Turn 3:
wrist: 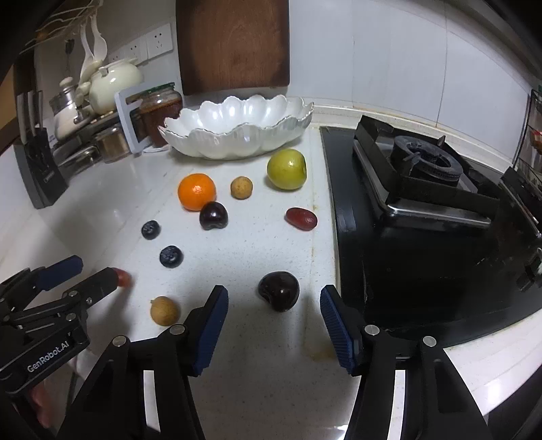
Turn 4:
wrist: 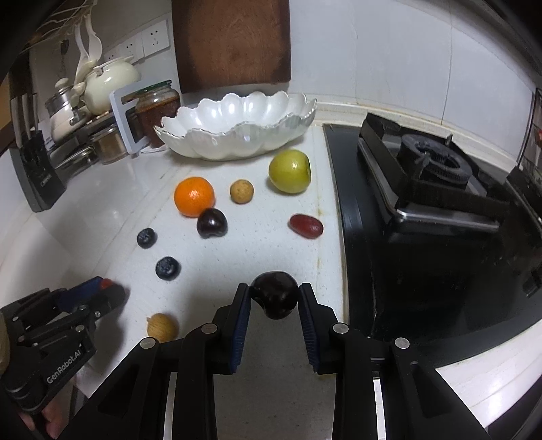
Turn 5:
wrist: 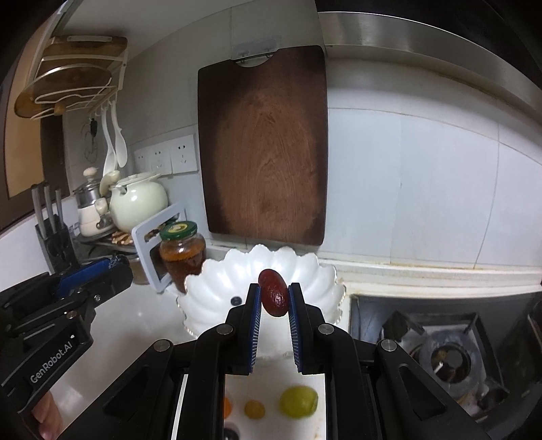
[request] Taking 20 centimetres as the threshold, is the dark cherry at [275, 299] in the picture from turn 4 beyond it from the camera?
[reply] No.
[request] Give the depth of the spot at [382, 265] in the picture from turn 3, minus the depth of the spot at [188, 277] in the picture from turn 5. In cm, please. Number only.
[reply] -20.7
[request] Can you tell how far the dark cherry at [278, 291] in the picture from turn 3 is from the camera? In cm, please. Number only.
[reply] 13.7
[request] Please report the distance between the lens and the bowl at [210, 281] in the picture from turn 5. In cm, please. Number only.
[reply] 40.6
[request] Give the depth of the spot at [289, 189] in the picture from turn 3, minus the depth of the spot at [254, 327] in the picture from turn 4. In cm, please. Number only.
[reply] 10.4
